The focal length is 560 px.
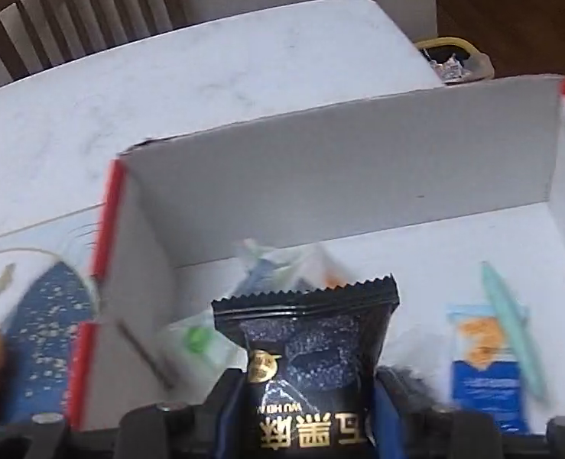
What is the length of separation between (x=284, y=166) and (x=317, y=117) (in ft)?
0.133

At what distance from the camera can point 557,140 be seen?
33.5 cm

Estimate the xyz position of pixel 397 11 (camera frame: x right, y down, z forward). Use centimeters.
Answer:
(28.8, -56.1, 137.3)

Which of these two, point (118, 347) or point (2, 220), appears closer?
point (118, 347)

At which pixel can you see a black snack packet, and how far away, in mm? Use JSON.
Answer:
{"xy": [307, 400], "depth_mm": 136}

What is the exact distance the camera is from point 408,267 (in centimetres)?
37.0

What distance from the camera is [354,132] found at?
0.337 metres

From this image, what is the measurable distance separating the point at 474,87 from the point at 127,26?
1130mm

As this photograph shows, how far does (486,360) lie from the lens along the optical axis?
298mm

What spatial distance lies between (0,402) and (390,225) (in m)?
0.309

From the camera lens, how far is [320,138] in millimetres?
340

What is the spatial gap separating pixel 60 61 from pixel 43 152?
0.812 metres

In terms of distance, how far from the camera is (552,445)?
0.269ft

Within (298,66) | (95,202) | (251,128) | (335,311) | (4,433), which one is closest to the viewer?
(4,433)

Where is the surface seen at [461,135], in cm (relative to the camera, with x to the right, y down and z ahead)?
(11.0, -5.9, 33.9)

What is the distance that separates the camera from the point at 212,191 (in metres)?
0.363

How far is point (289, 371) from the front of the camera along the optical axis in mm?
140

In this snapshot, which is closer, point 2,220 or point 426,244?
point 426,244
